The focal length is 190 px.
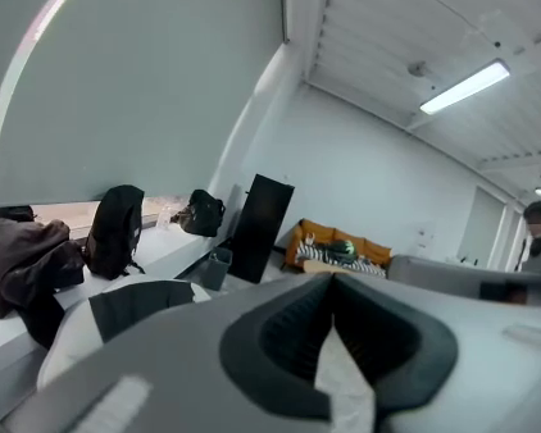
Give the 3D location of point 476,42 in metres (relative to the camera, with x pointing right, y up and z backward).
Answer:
(1.661, 1.446, -0.584)

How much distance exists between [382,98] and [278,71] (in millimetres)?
1731

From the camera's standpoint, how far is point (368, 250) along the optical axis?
2.670 metres

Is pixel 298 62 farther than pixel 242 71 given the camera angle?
Yes

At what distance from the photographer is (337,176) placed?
2736mm

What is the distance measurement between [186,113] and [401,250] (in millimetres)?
3385

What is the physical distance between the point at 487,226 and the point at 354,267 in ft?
11.299

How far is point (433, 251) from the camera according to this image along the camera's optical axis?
268.1 cm

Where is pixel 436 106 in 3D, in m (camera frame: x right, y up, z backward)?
(1.754, 1.156, -1.346)

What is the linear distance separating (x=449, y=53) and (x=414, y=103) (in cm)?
112.5

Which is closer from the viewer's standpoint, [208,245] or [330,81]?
[208,245]

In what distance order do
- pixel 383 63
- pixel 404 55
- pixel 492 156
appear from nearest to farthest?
pixel 404 55
pixel 383 63
pixel 492 156

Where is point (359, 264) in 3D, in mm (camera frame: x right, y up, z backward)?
(1137, -679, -2389)

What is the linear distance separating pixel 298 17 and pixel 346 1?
1.652 feet

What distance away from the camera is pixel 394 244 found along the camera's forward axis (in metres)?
2.757

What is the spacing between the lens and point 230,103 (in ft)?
4.886

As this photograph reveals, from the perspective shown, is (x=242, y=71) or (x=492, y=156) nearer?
(x=242, y=71)

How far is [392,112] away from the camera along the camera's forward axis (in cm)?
237.3

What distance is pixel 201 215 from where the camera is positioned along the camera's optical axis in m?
1.670

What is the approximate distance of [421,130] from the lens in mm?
2350

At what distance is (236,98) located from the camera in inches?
60.38

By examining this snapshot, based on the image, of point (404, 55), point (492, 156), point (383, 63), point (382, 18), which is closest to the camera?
point (382, 18)

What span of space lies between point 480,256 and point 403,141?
3.156 m
